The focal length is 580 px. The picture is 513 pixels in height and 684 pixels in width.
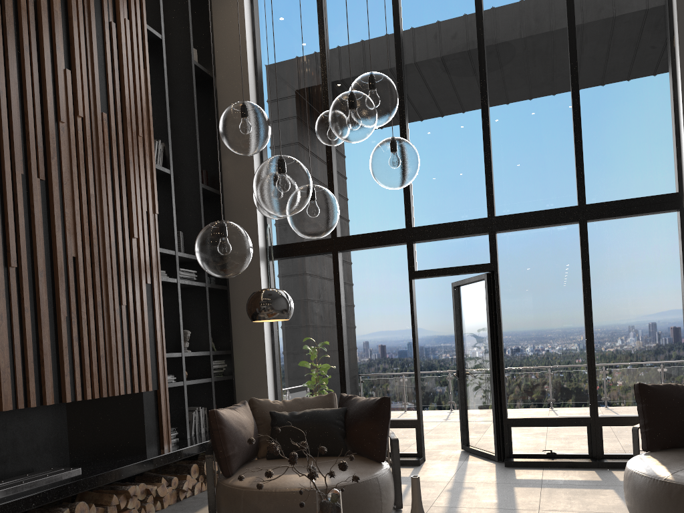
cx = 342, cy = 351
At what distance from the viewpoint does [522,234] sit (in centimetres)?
594

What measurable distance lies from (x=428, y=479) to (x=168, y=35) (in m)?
5.51

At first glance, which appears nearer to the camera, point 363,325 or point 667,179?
point 667,179

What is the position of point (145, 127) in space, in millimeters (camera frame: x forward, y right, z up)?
(5295, -1775, 2027)

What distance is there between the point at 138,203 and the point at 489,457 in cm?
427

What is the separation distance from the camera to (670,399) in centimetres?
424

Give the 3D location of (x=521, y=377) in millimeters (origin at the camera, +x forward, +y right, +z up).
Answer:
(5977, 1834, -266)

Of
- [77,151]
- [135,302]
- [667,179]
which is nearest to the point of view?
[77,151]

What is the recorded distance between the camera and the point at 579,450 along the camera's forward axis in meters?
5.78

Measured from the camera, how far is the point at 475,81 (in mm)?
6057

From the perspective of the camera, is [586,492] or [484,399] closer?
[586,492]

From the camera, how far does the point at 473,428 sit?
6.63m

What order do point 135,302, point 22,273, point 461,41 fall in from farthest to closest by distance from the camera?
point 461,41
point 135,302
point 22,273

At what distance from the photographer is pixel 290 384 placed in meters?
6.88

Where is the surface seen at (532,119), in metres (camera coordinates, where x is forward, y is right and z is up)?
(5.87, 1.91, 2.33)

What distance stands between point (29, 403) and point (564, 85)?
554cm

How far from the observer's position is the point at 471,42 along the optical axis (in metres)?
6.06

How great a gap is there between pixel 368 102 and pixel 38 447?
151 inches

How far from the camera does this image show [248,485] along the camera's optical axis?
3998 mm

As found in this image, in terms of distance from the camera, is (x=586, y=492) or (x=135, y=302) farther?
(x=135, y=302)

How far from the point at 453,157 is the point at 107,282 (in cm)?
370

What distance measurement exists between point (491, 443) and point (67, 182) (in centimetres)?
467

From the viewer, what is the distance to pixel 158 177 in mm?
5933
